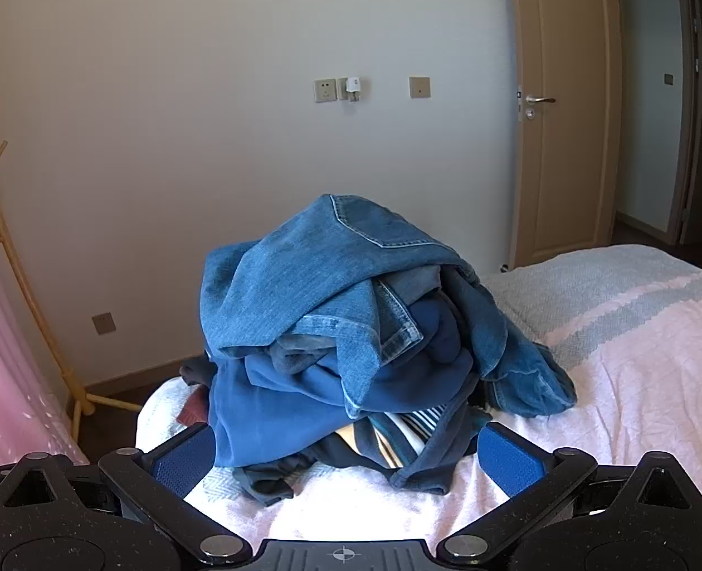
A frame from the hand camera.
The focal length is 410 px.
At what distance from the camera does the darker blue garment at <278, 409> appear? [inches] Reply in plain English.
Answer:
The darker blue garment at <278, 409> has a depth from the camera of 16.2in.
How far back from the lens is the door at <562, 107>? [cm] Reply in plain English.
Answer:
Seen from the camera, the door at <562, 107> lies at a depth of 159.2cm.
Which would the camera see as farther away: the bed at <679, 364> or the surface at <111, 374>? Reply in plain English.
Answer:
Of the bed at <679, 364> and the surface at <111, 374>, the one farther from the camera is the surface at <111, 374>.
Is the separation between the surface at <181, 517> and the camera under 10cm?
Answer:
Yes
